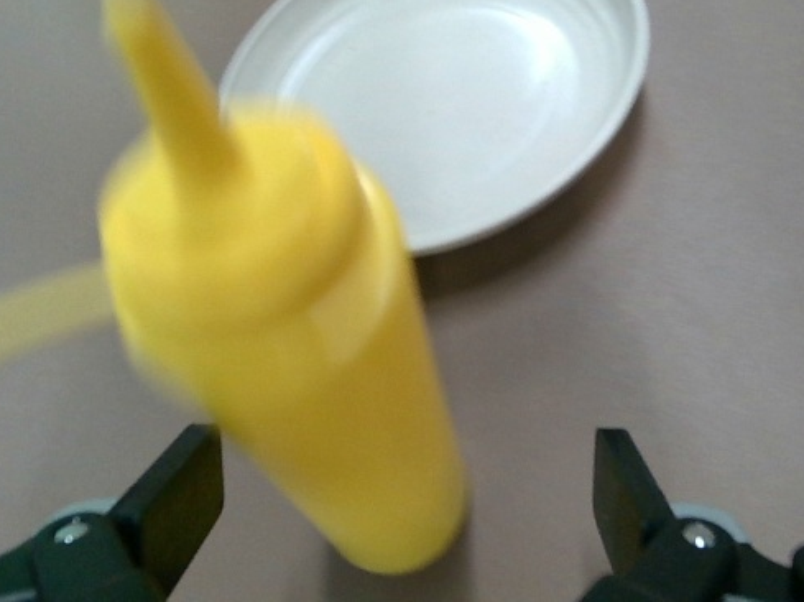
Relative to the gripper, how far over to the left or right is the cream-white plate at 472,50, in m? Right by 0.020 meters
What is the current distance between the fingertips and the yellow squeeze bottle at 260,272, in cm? 9.0 centimeters
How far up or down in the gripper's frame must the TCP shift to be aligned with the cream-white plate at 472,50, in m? Up by 0.119 meters
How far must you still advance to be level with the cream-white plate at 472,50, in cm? 15.8 centimeters
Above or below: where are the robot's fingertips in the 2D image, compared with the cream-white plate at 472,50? Below
